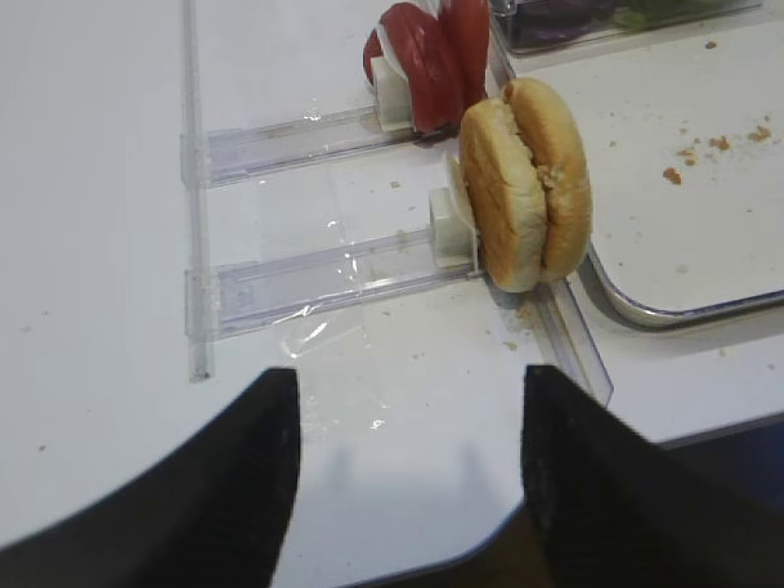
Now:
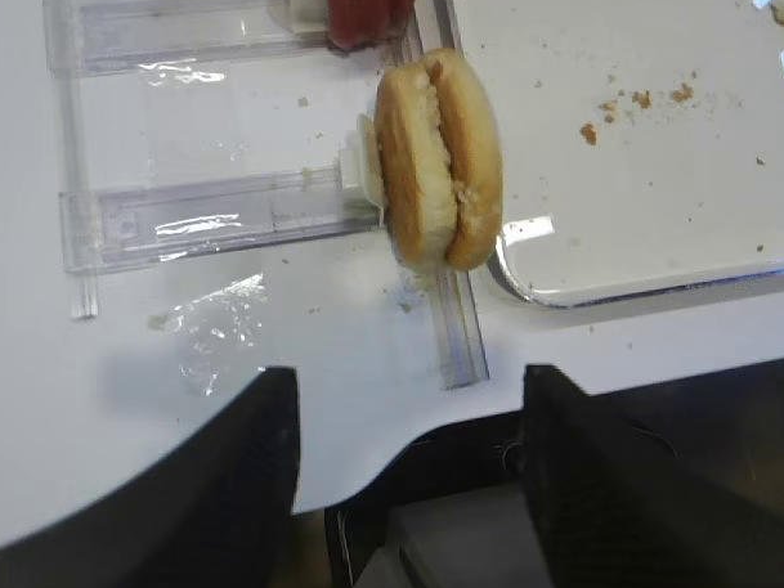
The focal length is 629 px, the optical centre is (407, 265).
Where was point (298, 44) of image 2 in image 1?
[387, 143]
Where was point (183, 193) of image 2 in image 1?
[291, 265]
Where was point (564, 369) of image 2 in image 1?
[701, 398]
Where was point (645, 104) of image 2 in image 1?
[724, 147]
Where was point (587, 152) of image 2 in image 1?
[675, 191]
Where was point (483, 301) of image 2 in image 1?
[593, 335]
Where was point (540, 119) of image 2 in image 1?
[619, 169]
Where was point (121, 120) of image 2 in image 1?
[240, 214]
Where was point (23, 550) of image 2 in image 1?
on the gripper
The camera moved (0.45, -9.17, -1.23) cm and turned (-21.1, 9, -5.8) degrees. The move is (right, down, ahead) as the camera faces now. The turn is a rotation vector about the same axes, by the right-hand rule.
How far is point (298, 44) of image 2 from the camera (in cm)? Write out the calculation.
Same point in image 1: (387, 143)
Lens distortion: small
With the camera's turn undone = (387, 143) rotated by (21.1, -9, 5.8) degrees = (302, -142)
Shift in y = -142 − 44 = -186 px
Pixels from centre = -142 − 265 = -407 px
Depth = (focal length × move down − pixels from centre × move ahead) / shift = (629 × (-9.17) − (-407) × (-1.23)) / (-186) = (-5767.93 − 500.61) / (-186) = -6268.54 / (-186) = 33.7 cm
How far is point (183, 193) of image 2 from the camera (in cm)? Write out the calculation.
Same point in image 1: (291, 265)
Lens distortion: small
With the camera's turn undone = (291, 265) rotated by (21.1, -9, 5.8) degrees = (184, -3)
Shift in y = -3 − 193 = -196 px
Pixels from centre = -3 − 265 = -268 px
Depth = (focal length × move down − pixels from centre × move ahead) / shift = (629 × (-9.17) − (-268) × (-1.23)) / (-196) = (-5767.93 − 329.64) / (-196) = -6097.57 / (-196) = 31.1 cm
